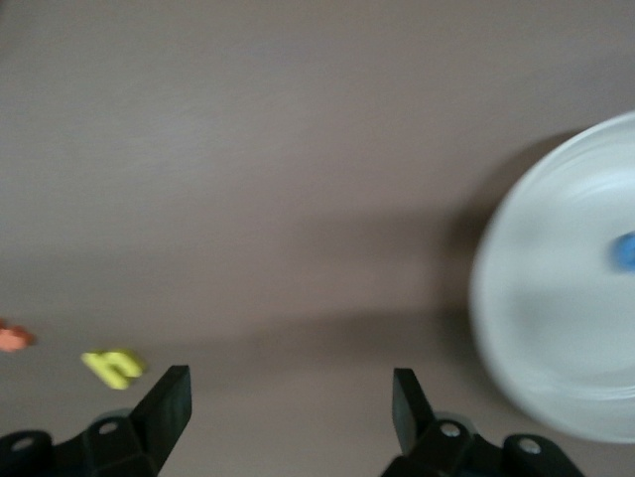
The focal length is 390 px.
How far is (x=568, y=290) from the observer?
0.241 metres

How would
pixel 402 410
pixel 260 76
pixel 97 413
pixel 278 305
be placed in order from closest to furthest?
pixel 402 410 → pixel 260 76 → pixel 278 305 → pixel 97 413

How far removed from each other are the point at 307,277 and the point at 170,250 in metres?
0.093

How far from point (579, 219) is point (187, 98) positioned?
25.4 cm

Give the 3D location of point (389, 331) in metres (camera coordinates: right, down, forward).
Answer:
(0.046, 0.061, 0.257)

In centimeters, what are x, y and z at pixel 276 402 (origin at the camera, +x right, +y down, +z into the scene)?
(-3.1, 11.5, 27.0)

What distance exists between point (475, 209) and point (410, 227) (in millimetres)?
42

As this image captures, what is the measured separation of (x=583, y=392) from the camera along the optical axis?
249 mm

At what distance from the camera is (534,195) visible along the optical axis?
22.5cm

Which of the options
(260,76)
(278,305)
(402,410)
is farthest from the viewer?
(278,305)

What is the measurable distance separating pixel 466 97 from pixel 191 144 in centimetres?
17.2

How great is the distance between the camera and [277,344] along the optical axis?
26.3 centimetres

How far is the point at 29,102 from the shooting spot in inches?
9.57

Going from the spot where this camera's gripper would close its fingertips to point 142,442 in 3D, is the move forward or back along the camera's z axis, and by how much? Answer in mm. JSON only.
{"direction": "back", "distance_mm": 51}

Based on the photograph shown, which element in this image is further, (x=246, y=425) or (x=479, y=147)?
(x=246, y=425)

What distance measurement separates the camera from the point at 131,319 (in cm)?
26.5

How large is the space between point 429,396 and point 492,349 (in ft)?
0.197

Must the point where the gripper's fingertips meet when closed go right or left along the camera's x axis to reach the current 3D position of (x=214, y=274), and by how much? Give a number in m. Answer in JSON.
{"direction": "left", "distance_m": 0.060}

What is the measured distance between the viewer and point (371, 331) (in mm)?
258

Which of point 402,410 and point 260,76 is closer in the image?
point 402,410

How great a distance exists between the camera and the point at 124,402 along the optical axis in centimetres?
27.6

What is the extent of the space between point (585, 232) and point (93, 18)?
32.9cm

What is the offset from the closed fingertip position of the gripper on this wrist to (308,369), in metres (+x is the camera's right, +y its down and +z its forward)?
(0.003, 0.029, 0.101)

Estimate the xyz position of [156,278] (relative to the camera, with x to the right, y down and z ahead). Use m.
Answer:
(-0.111, 0.026, 0.259)

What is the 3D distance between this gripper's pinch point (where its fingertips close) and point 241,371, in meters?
0.117

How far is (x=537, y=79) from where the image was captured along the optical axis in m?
0.226
